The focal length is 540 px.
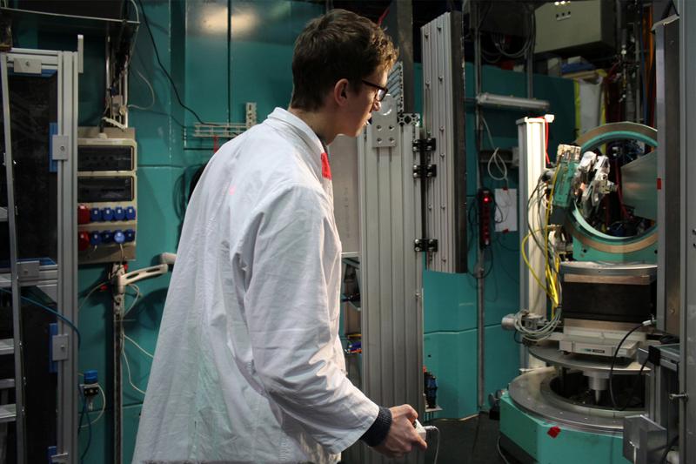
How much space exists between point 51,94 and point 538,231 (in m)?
2.26

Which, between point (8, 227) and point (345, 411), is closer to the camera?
point (345, 411)

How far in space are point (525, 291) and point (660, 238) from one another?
1.29m

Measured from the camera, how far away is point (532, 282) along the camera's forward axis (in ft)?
8.87

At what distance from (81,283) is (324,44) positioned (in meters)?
2.18

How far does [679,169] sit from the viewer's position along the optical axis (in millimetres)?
1446

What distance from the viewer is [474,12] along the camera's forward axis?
377 cm

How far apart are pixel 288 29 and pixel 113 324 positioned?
190 cm

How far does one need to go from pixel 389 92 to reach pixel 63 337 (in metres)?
1.70

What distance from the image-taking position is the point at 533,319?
248 cm

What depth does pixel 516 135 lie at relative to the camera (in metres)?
3.95

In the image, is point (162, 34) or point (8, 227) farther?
point (162, 34)

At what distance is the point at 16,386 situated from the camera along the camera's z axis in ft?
6.82

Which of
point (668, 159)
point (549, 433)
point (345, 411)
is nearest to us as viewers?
point (345, 411)

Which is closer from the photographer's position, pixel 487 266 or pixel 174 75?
pixel 174 75

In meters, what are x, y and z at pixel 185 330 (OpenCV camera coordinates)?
(-0.32, 0.19, 1.05)

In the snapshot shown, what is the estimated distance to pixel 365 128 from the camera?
215 cm

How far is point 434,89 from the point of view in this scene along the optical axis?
7.05ft

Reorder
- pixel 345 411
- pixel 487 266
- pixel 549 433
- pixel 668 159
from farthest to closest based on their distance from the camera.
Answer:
1. pixel 487 266
2. pixel 549 433
3. pixel 668 159
4. pixel 345 411

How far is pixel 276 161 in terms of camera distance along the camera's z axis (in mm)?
950

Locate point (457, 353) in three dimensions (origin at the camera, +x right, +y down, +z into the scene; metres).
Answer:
(0.75, 0.84, 3.73)

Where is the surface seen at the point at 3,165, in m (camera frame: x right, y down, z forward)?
(-1.35, -0.26, 2.11)

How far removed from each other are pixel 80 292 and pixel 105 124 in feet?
2.80
